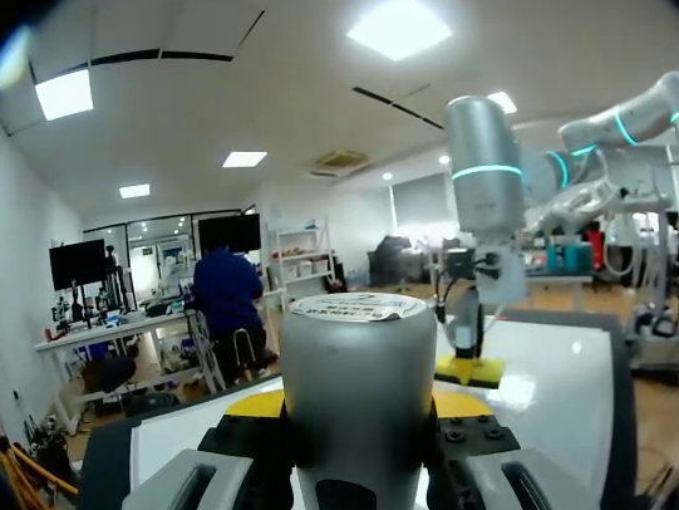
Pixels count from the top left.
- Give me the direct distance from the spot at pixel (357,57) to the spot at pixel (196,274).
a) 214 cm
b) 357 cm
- a
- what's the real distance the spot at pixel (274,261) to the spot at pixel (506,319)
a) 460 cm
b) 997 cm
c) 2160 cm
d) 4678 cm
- a
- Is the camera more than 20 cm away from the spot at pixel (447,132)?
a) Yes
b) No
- a
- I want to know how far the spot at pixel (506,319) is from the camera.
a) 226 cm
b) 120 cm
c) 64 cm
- c
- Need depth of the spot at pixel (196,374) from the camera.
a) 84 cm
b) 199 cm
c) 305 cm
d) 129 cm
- b
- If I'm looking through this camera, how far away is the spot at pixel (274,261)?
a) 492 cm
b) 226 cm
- a
